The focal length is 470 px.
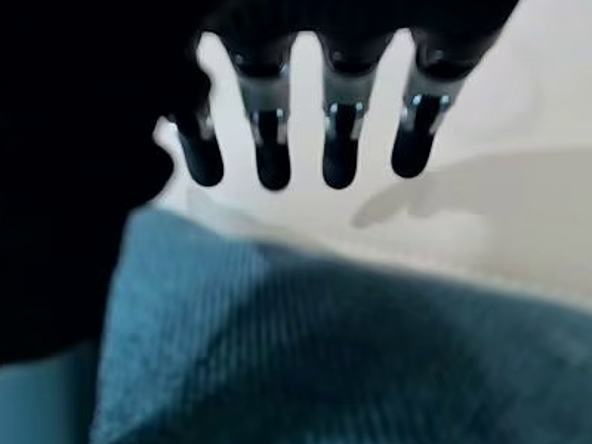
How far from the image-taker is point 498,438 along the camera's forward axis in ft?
0.288

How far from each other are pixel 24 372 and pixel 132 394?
44mm

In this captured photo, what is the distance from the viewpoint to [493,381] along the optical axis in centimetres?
10.0

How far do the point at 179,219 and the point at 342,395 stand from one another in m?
0.087

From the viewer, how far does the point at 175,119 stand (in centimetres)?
12.3

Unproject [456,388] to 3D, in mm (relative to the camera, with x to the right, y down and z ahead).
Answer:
(35, 36, 98)

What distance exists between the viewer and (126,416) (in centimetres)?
9.6

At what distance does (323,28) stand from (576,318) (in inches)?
3.92

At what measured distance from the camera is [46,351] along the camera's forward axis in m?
0.061

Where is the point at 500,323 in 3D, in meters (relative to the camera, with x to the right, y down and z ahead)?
(0.053, 0.026, 0.117)

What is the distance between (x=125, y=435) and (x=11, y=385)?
3.9cm

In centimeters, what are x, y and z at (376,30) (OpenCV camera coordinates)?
(1.2, -2.8, 7.2)

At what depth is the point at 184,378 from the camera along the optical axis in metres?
0.103

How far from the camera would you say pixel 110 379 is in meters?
0.103

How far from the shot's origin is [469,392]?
9.7 centimetres

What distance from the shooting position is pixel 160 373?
0.104 m

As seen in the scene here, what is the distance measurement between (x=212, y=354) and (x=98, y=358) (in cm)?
4.0
